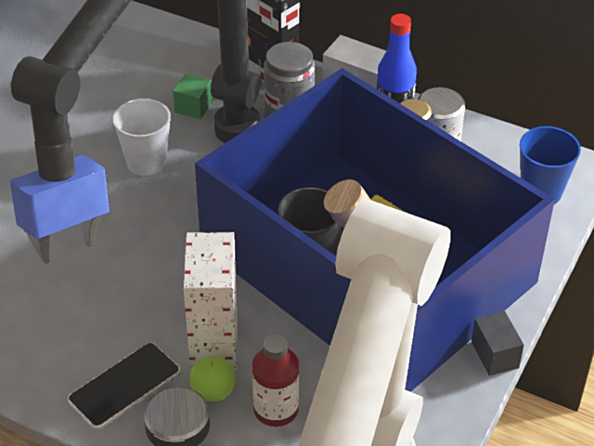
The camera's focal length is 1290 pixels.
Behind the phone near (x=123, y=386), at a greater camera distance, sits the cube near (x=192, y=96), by 0.36 m.
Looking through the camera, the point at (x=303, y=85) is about 2.04 m away.
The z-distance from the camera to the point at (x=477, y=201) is 1.86 m.
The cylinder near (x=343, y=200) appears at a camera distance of 1.79 m.
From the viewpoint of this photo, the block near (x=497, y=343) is 1.73 m away.
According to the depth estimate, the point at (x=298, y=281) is 1.76 m from the camera.
